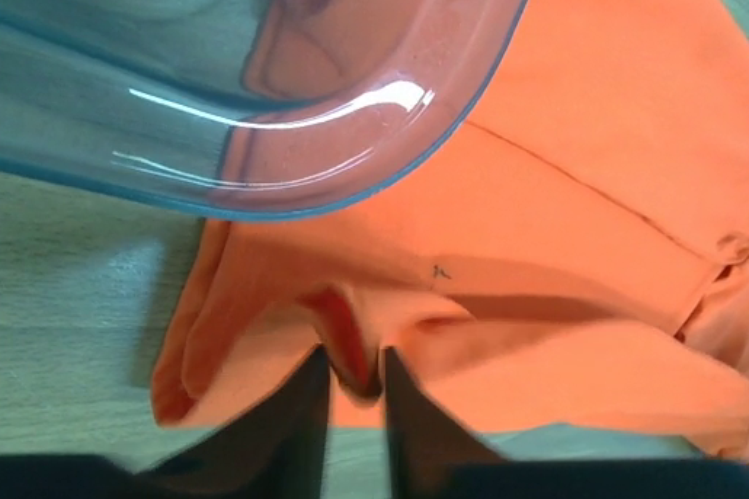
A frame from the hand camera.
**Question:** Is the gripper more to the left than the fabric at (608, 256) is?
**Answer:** Yes.

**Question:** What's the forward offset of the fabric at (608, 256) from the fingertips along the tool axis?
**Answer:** 12.5 centimeters from the fingertips.

